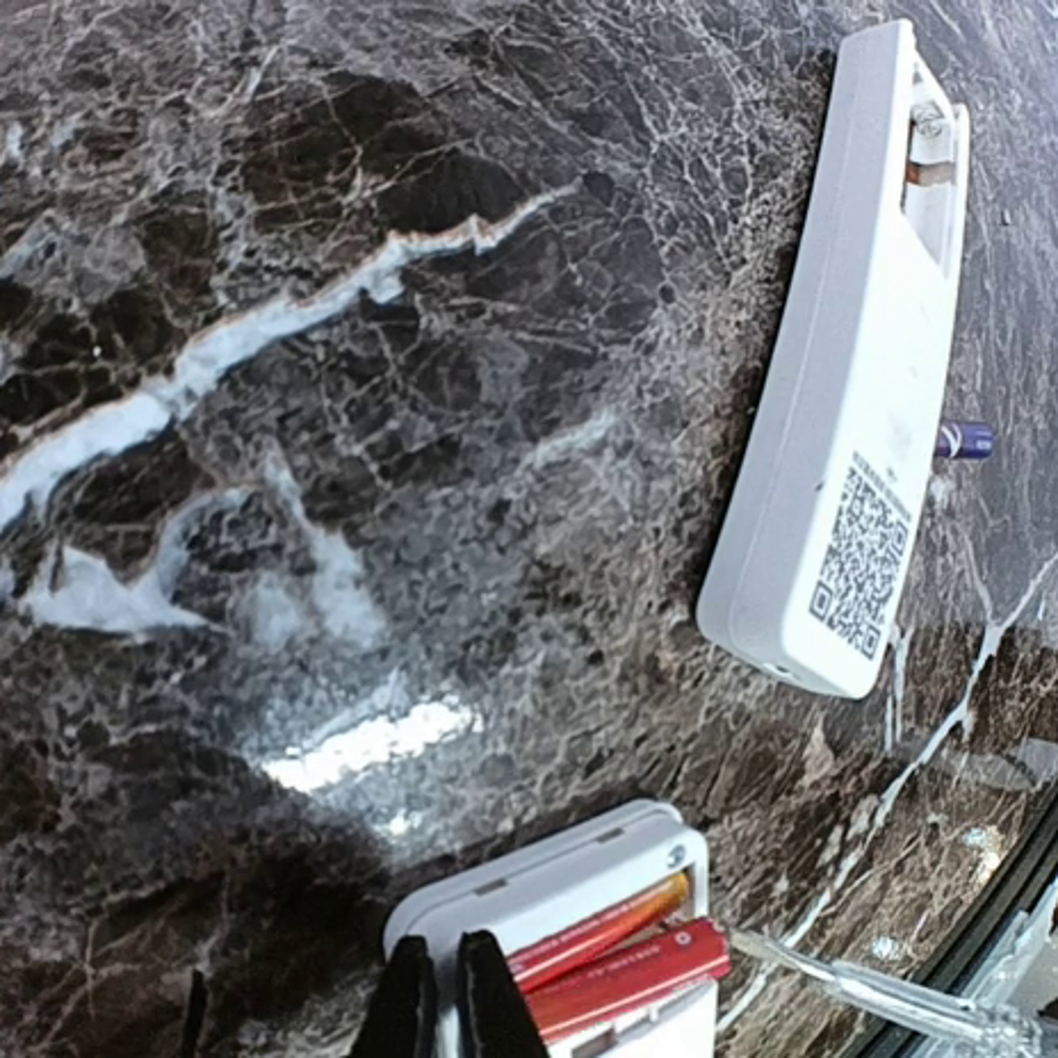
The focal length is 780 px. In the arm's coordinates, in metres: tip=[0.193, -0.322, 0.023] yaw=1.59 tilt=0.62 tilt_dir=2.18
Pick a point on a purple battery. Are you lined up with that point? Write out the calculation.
Purple battery: pixel (963, 438)
Spot straight below the gripper: (408, 928)
Error right in the image ~ 0.151 m
Error up in the image ~ 0.073 m
Image right, in the arm's axes = (cos(yaw), sin(yaw)) = (cos(1.59), sin(1.59)) = (-0.019, 1.000)
Image up, in the arm's axes = (-sin(yaw), cos(yaw)) = (-1.000, -0.019)
Move = error right * image right + error up * image up = 0.151 * (-0.019, 1.000) + 0.073 * (-1.000, -0.019) = (-0.076, 0.150) m
Target = tip + move = (0.193, -0.322) + (-0.076, 0.150) = (0.117, -0.172) m
Length of the move = sqrt((-0.076)**2 + 0.150**2) = 0.168 m
Lined up (within 0.02 m)? 0.168 >= 0.02, so no
